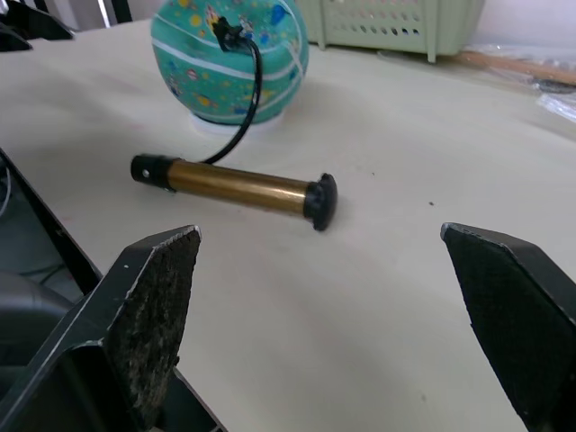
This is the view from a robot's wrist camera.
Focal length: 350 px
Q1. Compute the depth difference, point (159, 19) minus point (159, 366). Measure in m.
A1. about 0.321 meters

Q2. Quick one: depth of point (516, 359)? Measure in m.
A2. about 0.070 meters

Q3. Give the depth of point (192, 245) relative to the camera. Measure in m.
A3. about 0.095 meters

